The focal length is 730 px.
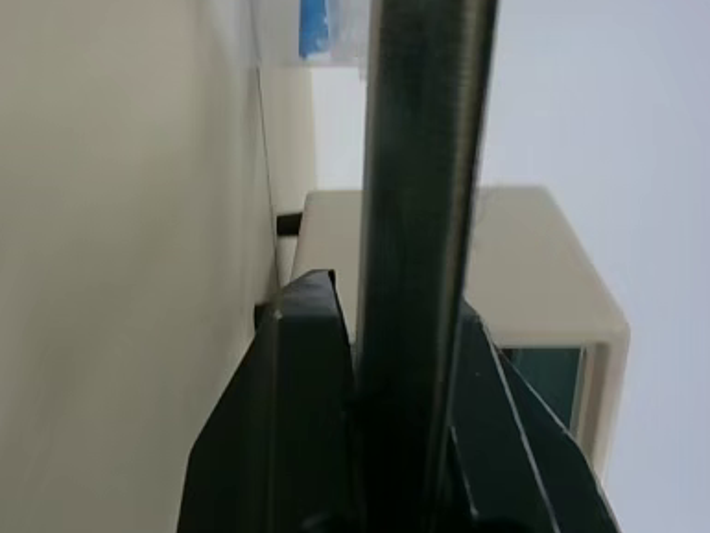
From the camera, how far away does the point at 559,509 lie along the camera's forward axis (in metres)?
0.06

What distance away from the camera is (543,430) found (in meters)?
0.07

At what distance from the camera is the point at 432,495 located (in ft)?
0.21

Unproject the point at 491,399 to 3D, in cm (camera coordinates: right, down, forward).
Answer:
(1.3, 1.2, 6.9)

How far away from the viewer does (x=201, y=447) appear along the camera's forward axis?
2.60 inches

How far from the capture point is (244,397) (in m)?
0.07

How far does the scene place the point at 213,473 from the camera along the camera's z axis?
0.06 m

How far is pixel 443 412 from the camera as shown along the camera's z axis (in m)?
0.06

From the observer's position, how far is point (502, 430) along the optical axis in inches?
2.59

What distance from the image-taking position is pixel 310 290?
8.4 centimetres
